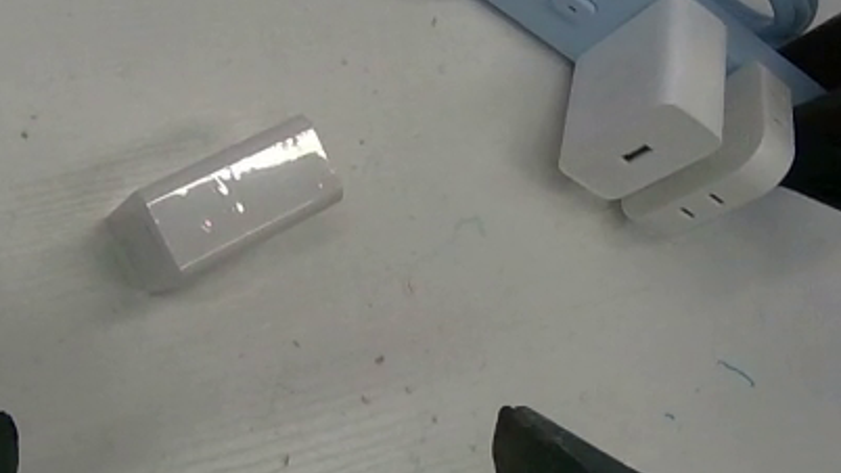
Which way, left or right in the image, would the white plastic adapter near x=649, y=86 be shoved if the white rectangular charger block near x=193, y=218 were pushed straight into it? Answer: right
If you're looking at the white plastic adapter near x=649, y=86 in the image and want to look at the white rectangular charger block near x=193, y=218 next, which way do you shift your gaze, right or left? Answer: left
